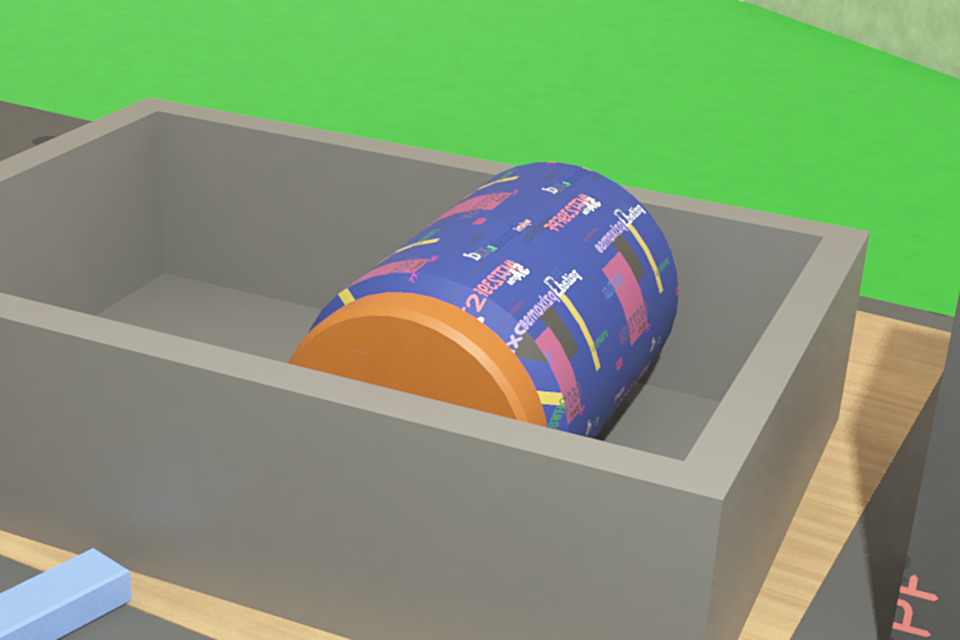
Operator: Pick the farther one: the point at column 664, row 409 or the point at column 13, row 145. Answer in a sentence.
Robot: The point at column 13, row 145 is further away.
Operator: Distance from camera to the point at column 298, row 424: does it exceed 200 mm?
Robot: yes
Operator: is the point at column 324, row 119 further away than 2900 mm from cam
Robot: yes
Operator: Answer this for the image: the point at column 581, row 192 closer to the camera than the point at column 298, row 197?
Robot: yes
